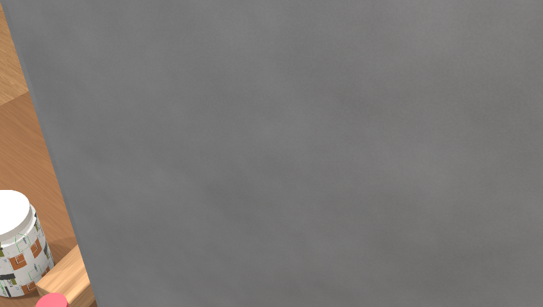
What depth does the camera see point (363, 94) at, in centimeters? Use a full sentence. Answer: The distance between the lens and point (363, 94) is 24.5 cm.
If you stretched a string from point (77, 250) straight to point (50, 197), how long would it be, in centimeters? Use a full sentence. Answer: The real-world distance between point (77, 250) and point (50, 197) is approximately 15.6 cm.
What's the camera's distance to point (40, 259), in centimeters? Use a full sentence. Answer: The photo places point (40, 259) at a depth of 79.1 cm.
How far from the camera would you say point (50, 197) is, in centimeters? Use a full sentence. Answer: The distance from the camera to point (50, 197) comes out to 93.7 cm.
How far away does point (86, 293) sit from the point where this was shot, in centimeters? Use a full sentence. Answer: From the lens, point (86, 293) is about 77.6 cm away.
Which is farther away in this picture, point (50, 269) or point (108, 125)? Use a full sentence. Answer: Comparing point (50, 269) with point (108, 125), the object at greater depth is point (50, 269).
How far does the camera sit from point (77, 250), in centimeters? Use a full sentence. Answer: The distance from the camera to point (77, 250) comes out to 81.4 cm.
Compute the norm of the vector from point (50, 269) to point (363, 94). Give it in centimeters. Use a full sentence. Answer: Point (363, 94) lies at a distance from point (50, 269) of about 68.0 cm.
